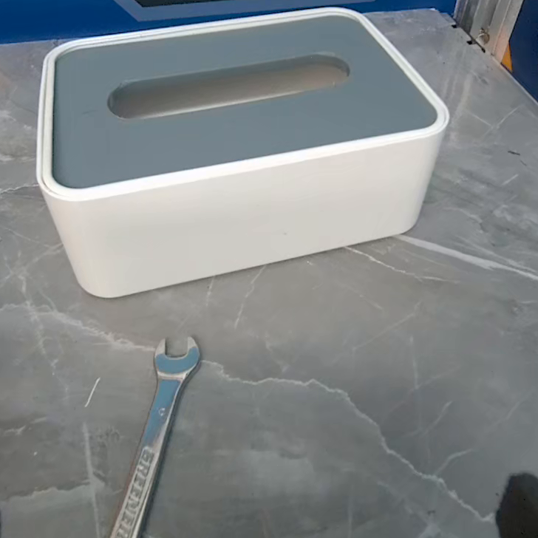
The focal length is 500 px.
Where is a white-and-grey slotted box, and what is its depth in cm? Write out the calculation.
Location: (239, 145)
Opposite edges: (38, 181), (435, 94)
Span in the image = sqrt((435 - 38)^2 + (181 - 94)^2) = 406 px
Physical span: about 17.8 cm
Distance from the camera = focal length * physical span / span in the image = 500 * 17.8 / 406 = 21.9 cm
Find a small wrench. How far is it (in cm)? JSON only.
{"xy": [175, 369], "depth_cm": 20.1}
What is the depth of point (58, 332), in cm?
21.7
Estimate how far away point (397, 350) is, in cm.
21.0
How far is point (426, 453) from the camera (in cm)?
18.2
